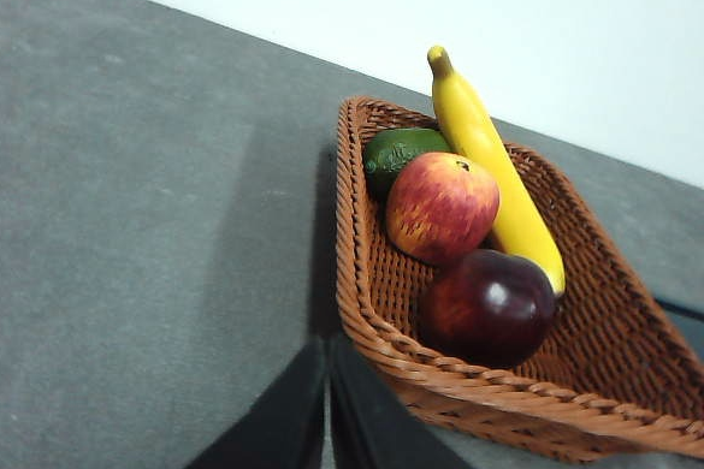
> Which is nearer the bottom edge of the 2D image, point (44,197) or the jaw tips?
the jaw tips
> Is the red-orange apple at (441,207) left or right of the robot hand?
right
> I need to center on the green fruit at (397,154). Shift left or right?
right
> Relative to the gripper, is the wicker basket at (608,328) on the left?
no
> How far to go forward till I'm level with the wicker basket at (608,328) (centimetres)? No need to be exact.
18 centimetres
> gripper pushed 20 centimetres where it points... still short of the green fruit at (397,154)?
yes
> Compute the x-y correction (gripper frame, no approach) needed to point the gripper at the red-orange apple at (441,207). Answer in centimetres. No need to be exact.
7 centimetres to the right / 4 centimetres down
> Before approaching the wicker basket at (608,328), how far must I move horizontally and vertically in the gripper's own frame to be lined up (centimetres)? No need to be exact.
16 centimetres to the right / 10 centimetres down
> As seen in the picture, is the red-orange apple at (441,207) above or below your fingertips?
above
